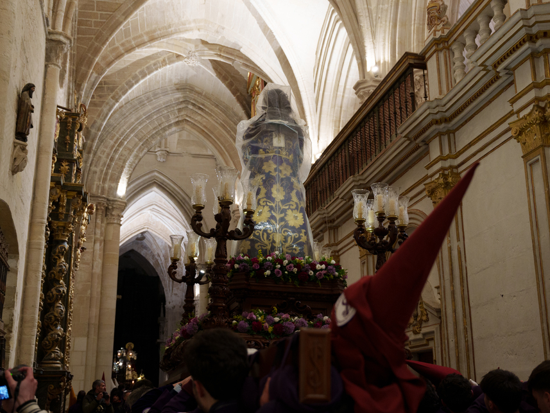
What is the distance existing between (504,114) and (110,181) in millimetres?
17441

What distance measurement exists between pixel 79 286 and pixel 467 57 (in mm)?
15902

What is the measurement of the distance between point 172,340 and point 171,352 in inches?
15.9

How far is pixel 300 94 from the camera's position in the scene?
1732cm

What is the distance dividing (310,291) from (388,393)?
3719 mm

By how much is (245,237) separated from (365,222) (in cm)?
128

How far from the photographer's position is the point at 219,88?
23905 millimetres

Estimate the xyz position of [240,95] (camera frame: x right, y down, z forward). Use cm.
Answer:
(-121, -393, 2305)

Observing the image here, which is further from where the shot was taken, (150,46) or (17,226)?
(150,46)

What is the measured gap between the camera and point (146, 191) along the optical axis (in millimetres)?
29357

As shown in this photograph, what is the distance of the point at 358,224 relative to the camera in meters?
5.69

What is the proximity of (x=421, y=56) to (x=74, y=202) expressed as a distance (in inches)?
274

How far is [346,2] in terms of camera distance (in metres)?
13.4

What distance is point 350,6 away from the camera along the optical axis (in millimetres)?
13301

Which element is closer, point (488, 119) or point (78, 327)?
point (488, 119)

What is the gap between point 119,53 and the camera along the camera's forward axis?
1883 centimetres

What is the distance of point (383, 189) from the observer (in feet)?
17.5

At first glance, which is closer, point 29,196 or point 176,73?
point 29,196

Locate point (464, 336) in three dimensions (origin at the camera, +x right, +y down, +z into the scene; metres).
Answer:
(2.32, 1.60, 7.74)

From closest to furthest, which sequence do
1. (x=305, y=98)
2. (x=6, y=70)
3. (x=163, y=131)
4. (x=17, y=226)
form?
(x=6, y=70) < (x=17, y=226) < (x=305, y=98) < (x=163, y=131)

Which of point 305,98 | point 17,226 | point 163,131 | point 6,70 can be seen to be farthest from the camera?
point 163,131

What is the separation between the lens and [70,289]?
509 inches

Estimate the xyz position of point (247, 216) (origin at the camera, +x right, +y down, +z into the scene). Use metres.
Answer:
(-0.21, 0.08, 4.99)
